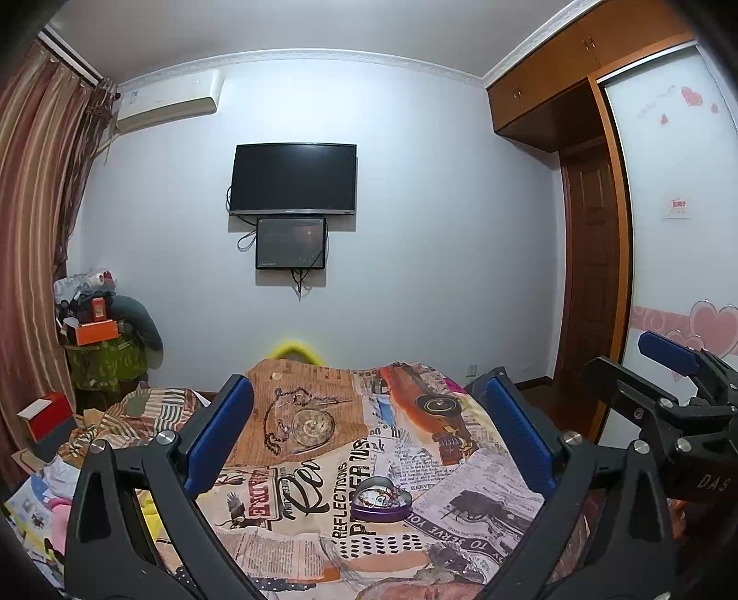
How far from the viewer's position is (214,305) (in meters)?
1.516

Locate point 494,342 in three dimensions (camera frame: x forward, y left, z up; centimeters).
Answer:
(192.5, -91.9, -33.2)

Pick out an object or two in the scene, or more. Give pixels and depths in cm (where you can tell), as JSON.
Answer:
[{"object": "wardrobe", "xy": [669, 231]}, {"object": "cluttered stand", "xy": [102, 342]}, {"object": "purple heart-shaped tin", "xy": [382, 500], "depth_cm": 38.5}, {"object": "printed cloth", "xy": [295, 545]}]

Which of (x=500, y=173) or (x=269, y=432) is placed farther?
(x=500, y=173)

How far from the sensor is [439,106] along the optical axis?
165.6cm

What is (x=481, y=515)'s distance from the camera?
0.331 meters

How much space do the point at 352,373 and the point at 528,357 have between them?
166.6 centimetres

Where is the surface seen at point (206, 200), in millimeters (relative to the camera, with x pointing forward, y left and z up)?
(1441, 986, 591)

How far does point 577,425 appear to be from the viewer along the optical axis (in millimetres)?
1400

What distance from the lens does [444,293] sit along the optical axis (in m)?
1.797

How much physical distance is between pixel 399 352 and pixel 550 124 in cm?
193.3

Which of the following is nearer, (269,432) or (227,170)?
(269,432)

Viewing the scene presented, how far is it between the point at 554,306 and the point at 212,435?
99.34 inches

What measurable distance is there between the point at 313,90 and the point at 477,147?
1.217 metres

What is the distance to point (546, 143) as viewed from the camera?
172.4cm

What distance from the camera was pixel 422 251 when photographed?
173.6 cm

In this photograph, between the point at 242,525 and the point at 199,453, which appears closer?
the point at 199,453

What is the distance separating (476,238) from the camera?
1.802 meters
